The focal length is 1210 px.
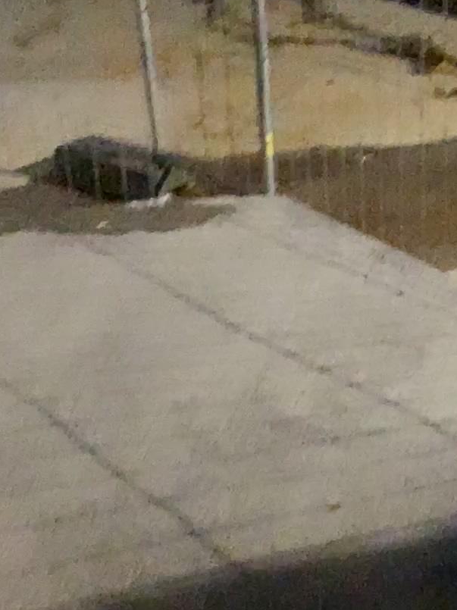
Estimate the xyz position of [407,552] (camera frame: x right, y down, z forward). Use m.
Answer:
(0.34, 0.47, 2.28)

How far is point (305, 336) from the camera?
3233 millimetres

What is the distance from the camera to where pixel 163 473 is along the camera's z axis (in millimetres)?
2668

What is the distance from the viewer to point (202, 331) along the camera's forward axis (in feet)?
11.0

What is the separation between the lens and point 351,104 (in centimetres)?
390

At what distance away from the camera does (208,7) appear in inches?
168

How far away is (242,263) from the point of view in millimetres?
3802

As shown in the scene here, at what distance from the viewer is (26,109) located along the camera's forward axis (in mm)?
4464

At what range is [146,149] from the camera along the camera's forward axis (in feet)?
14.7

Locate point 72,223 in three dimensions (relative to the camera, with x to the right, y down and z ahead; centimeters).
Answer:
(-56, -29, 435)

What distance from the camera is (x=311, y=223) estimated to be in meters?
4.07
